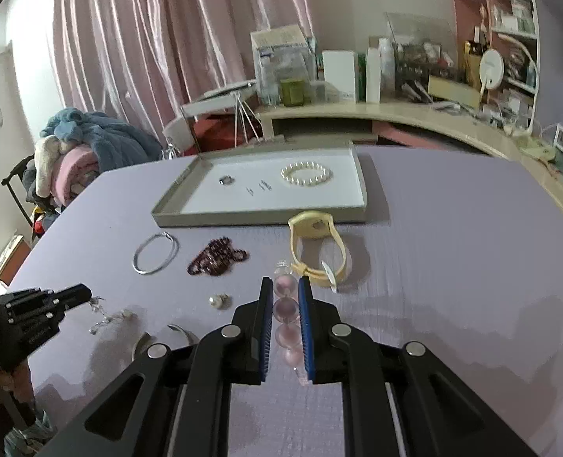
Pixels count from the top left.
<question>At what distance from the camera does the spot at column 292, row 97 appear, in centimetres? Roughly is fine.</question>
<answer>70 centimetres</answer>
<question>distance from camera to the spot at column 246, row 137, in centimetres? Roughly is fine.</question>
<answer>76 centimetres</answer>
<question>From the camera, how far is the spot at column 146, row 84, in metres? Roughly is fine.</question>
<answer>0.94 metres</answer>
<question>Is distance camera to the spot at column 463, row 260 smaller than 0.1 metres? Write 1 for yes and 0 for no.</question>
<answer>0</answer>
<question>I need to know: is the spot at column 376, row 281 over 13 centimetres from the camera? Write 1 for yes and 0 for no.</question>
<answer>1</answer>
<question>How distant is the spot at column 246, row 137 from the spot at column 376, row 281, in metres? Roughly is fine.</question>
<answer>0.68 metres</answer>
